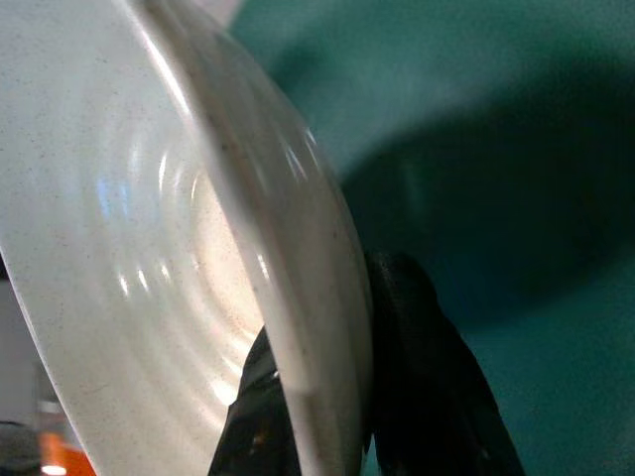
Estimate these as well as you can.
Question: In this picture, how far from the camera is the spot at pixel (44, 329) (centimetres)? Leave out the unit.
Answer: 15.3

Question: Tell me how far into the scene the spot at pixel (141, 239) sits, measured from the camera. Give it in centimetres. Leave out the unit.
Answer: 16.4

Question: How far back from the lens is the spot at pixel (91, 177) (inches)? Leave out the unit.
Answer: 6.0

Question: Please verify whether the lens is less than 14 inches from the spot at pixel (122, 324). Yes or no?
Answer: Yes.

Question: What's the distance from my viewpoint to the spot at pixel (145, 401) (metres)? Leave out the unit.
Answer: 0.156

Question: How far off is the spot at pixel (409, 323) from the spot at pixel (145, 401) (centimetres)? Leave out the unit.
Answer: 13.4

